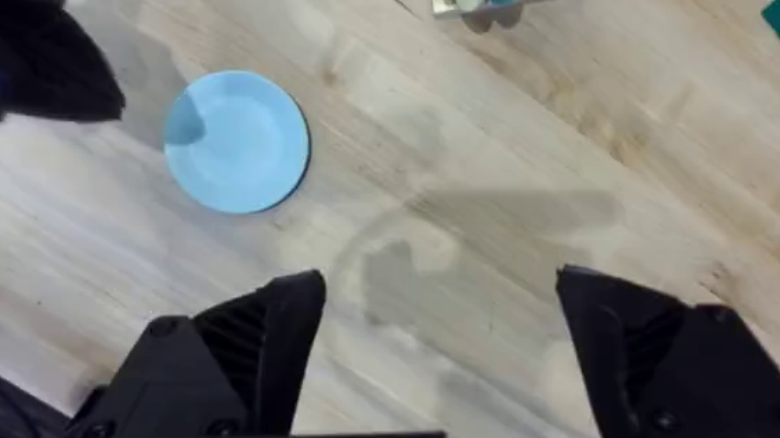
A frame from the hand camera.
how wide would u say the blue plate at (236, 141) is
Use millimeters.
=> 118
